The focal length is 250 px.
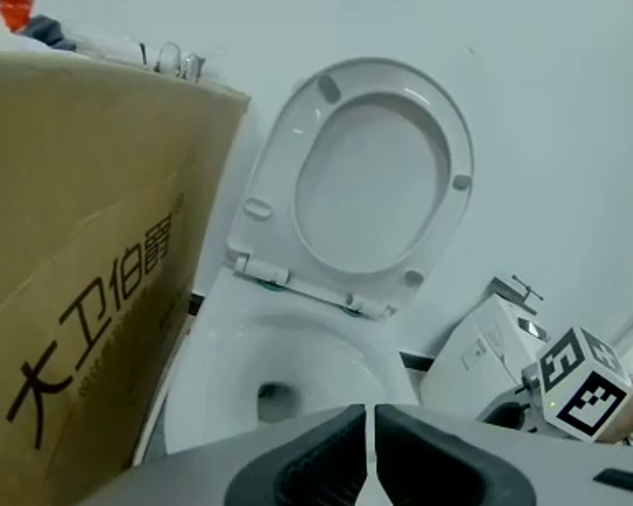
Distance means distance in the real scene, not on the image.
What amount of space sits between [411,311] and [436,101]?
683 millimetres

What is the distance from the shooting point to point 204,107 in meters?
0.325

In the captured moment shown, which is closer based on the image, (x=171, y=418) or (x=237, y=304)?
(x=171, y=418)

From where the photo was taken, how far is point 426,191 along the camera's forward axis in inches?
15.88

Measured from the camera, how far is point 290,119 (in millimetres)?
339

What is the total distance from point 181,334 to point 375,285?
24.13 inches

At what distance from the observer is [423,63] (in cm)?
48.6

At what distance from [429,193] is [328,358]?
1.222ft

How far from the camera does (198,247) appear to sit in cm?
63.4

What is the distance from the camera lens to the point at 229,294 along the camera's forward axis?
38.9cm

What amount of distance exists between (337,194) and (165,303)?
1.336 ft

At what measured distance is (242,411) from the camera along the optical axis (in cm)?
37.0

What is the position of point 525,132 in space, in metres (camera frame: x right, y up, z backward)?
(0.585, 0.381, -0.542)

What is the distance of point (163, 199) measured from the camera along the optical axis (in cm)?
33.7

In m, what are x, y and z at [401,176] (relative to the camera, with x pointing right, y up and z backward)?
(0.139, 0.132, -0.395)

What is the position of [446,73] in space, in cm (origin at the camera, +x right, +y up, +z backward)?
(29.2, 45.4, -49.3)

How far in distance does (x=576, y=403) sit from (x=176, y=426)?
0.358m

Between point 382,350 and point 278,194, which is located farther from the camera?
point 382,350

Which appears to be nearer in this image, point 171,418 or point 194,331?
point 171,418

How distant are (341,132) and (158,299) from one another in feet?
1.412

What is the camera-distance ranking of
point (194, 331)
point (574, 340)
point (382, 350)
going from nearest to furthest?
point (574, 340) < point (194, 331) < point (382, 350)

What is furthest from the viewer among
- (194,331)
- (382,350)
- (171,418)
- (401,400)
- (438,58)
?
(438,58)

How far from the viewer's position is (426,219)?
0.419m
